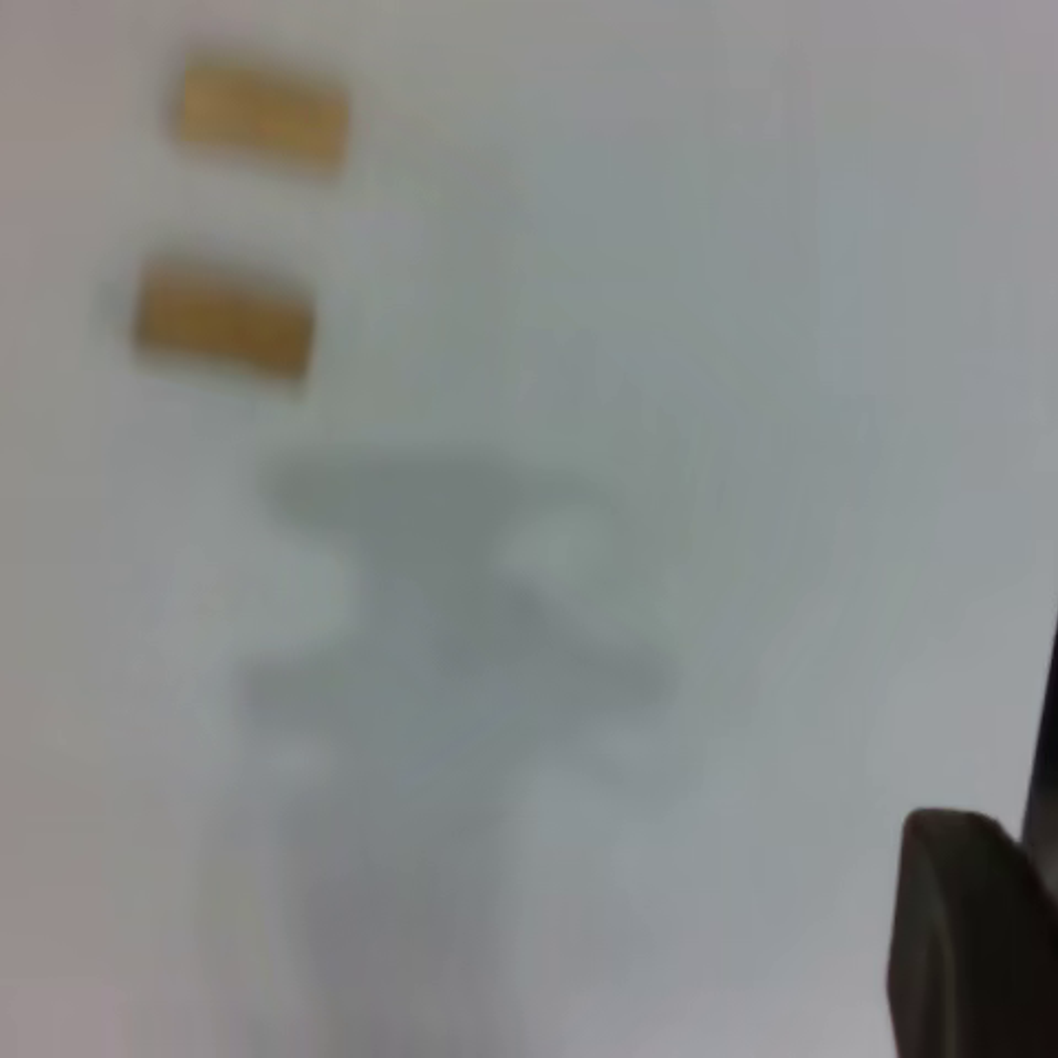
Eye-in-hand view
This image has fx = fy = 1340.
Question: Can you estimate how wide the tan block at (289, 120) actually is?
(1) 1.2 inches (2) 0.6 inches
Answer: 1

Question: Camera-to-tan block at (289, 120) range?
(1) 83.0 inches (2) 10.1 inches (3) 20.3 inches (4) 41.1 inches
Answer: 3

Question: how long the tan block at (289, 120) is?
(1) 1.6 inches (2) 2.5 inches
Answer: 2

